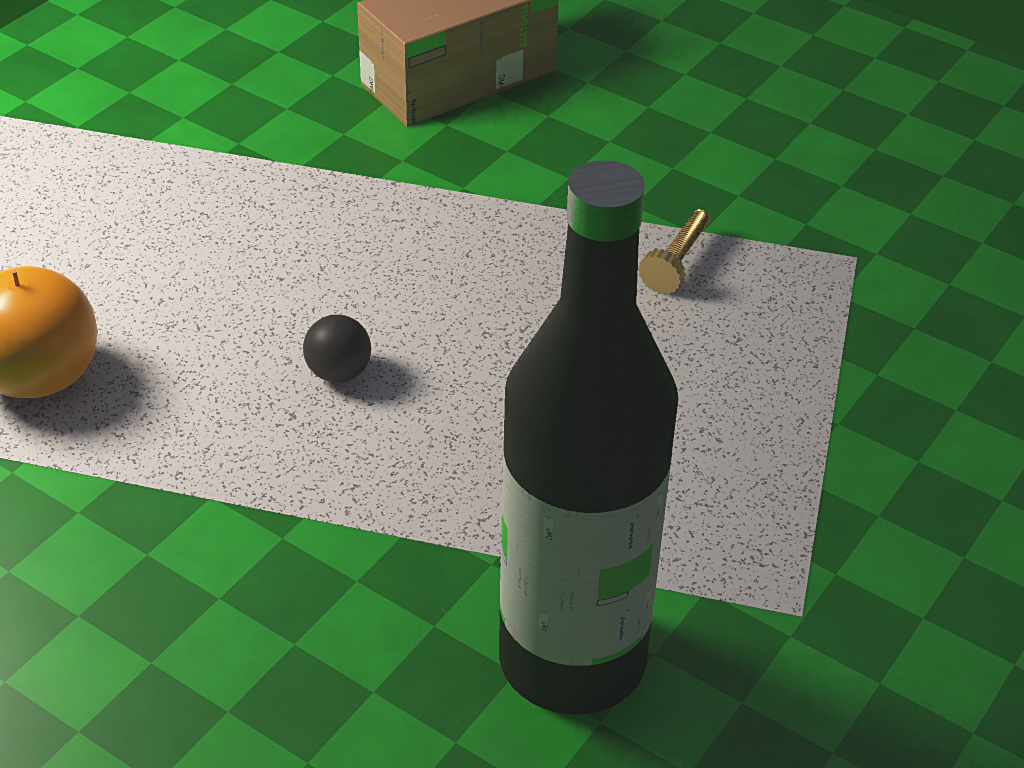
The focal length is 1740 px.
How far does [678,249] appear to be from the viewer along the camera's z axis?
43.12 inches

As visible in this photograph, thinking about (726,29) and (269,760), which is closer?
(269,760)

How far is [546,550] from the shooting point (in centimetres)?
78.5

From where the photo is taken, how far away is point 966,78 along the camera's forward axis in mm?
1273

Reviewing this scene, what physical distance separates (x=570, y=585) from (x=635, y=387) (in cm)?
11.5

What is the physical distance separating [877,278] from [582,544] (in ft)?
1.357

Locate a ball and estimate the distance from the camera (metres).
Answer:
(337,348), 1.003 metres

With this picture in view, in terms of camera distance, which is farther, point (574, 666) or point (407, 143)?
point (407, 143)

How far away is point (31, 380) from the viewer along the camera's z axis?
0.979 m

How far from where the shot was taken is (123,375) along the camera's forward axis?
3.384 ft

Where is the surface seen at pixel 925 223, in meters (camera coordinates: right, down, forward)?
(0.273, -0.106, 1.150)

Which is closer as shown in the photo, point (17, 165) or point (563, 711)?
point (563, 711)

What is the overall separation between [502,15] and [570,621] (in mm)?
536

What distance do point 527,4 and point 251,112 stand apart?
20.7 cm

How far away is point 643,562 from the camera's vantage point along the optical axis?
0.801 meters

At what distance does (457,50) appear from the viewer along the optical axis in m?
1.199

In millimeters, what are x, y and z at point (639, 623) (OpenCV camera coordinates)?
(61, 115, 836)

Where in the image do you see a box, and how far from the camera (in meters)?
[452,51], 1.197 meters

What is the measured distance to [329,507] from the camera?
0.960 m
